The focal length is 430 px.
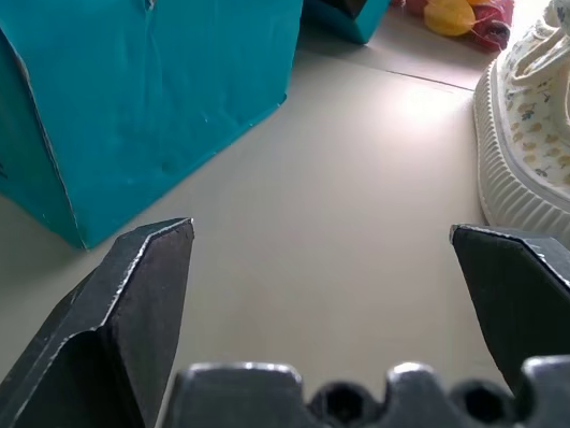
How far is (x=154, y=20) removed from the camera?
0.462 feet

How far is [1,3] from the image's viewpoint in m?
0.099

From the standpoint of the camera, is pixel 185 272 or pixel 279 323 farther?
pixel 279 323

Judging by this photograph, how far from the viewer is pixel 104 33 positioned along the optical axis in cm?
12.7

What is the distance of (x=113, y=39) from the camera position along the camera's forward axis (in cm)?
13.0

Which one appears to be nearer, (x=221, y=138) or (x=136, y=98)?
(x=136, y=98)

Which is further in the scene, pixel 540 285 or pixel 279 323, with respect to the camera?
pixel 279 323

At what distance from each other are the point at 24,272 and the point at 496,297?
149 millimetres

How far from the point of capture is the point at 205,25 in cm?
16.3

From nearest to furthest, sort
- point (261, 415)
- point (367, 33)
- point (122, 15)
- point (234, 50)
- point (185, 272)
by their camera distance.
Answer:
point (261, 415) → point (185, 272) → point (122, 15) → point (234, 50) → point (367, 33)

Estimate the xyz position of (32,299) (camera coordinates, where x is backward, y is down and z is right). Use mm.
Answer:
(-143, 28, -84)

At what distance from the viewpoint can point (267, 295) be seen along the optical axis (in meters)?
0.152

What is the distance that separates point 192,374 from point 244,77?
17.1 centimetres

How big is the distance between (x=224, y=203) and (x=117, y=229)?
44 mm

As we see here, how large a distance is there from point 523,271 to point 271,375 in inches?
1.89

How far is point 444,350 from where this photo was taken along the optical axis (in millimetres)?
139

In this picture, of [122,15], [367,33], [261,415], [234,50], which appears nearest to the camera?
[261,415]

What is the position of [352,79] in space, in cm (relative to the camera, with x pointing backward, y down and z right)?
(-27.4, -8.7, 4.4)

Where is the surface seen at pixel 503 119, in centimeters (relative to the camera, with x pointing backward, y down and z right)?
(-21.5, -4.8, 11.3)

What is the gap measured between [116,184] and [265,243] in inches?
2.37

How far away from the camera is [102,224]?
6.31 inches

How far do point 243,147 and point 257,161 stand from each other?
0.012 m

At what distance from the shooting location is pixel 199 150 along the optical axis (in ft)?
0.637
